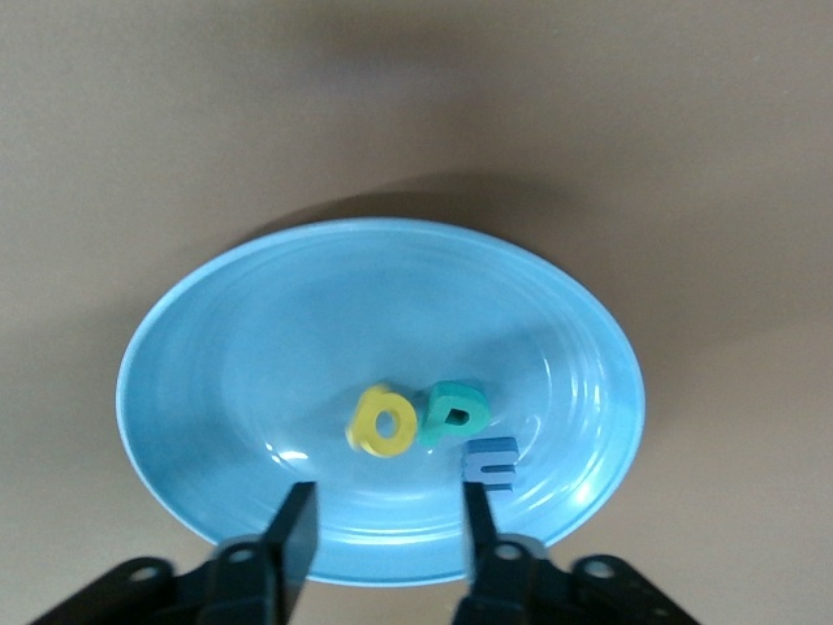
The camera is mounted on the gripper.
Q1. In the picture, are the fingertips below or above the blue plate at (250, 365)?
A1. The fingertips appear below the blue plate at (250, 365) in the picture.

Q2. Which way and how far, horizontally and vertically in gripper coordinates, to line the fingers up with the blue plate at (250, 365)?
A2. Shift 2.2 in left and 1.6 in up.

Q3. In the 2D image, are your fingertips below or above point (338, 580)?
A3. In the 2D image, the fingertips are above point (338, 580).

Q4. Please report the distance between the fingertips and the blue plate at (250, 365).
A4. I'd put it at 3.0 in.

